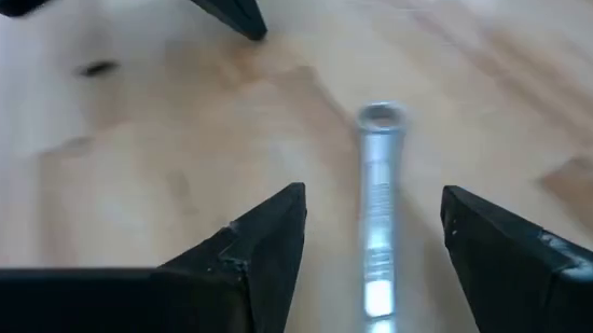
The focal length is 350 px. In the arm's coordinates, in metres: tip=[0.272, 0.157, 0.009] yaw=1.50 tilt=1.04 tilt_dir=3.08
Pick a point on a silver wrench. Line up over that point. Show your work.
Silver wrench: pixel (376, 213)
Going straight down, the gripper lands at: (371, 227)
Offset right in the picture ~ 0.003 m
Offset up in the picture ~ 0.005 m
Picture right, in the arm's axes = (cos(yaw), sin(yaw)) = (cos(1.50), sin(1.50)) = (0.071, 0.997)
Picture up, in the arm's axes = (-sin(yaw), cos(yaw)) = (-0.997, 0.071)
Move = offset right * picture right + offset up * picture up = 0.003 * (0.071, 0.997) + 0.005 * (-0.997, 0.071) = (-0.005, 0.003) m
Goal = tip + move = (0.272, 0.157) + (-0.005, 0.003) = (0.267, 0.160) m
Distance to move = sqrt((-0.005)**2 + 0.003**2) = 0.006 m
Lined up before the move (within 0.02 m)? 0.006 < 0.02, so yes
